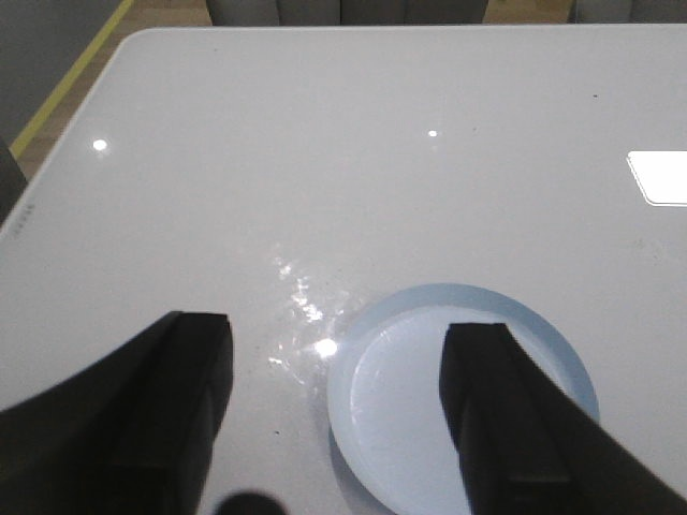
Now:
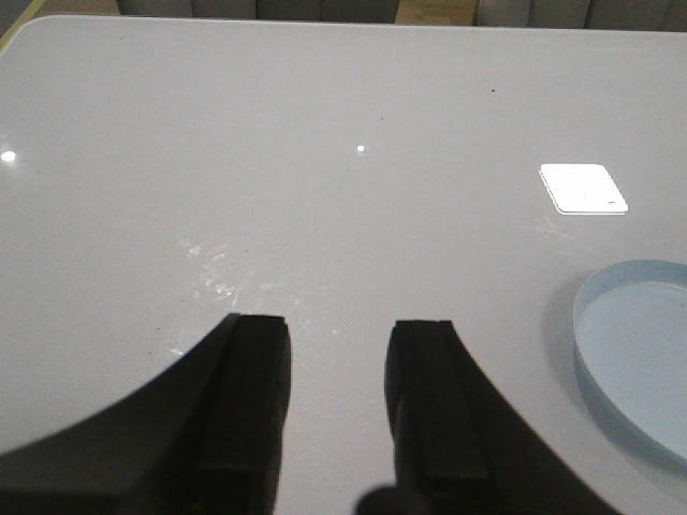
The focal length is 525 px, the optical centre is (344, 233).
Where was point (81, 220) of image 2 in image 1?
[183, 235]
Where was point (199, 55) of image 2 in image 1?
[288, 65]
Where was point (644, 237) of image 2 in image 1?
out of view
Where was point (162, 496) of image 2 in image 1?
on the gripper
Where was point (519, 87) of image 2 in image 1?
[621, 94]
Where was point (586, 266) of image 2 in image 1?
out of view
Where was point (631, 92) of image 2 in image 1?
out of view
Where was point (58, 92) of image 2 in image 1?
[158, 106]
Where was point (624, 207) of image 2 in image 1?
out of view
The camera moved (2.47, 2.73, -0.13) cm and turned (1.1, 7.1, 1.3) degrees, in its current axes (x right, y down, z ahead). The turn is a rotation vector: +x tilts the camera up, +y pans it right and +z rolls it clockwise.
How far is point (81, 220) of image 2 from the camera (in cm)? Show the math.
In image 1: (183, 235)
Lens distortion: small
Corrected for the turn = (183, 235) rotated by (-1.1, -7.1, -1.3) degrees = (109, 250)
Parallax in y = 250 − 220 = 30 px
Pixels from centre = 250 − 233 = 17 px
Depth = (focal length × move down − pixels from centre × move ahead) / parallax = (525 × 2.73 − 17 × (-0.13)) / 30 = (1433.25 − (-2.21)) / 30 = 1435.46 / 30 = 47.8 cm
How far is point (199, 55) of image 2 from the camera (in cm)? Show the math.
In image 1: (288, 65)
Lens distortion: small
Corrected for the turn = (288, 65) rotated by (-1.1, -7.1, -1.3) degrees = (218, 75)
Parallax in y = 75 − 55 = 20 px
Pixels from centre = 75 − 233 = -158 px
Depth = (focal length × move down − pixels from centre × move ahead) / parallax = (525 × 2.73 − (-158) × (-0.13)) / 20 = (1433.25 − 20.54) / 20 = 1412.71 / 20 = 70.6 cm
